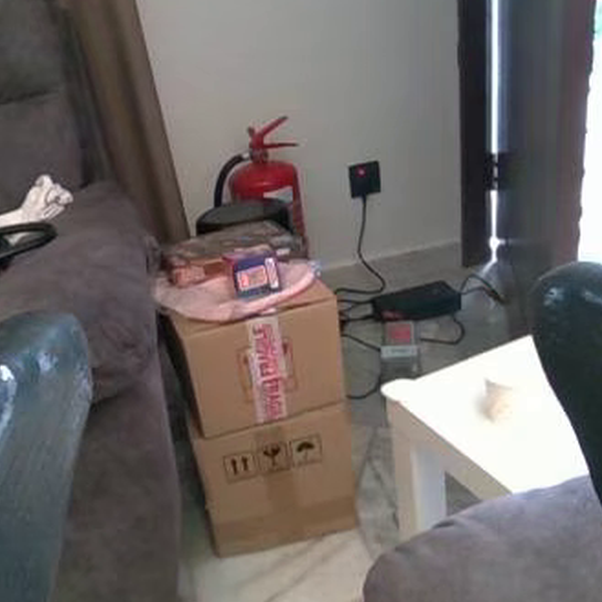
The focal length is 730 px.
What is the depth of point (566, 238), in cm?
98.0
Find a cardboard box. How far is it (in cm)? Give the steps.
Location: (280, 485)
Opposite edges: (205, 490), (352, 470)
Span in the image = sqrt((352 - 205)^2 + (490 - 470)^2) = 148 px
Real span ≈ 23.5 cm
Distance from the camera = focal length * real span / span in the image = 730 * 23.5 / 148 = 115.9 cm
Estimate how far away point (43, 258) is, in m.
0.946
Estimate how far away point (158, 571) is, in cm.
94.6
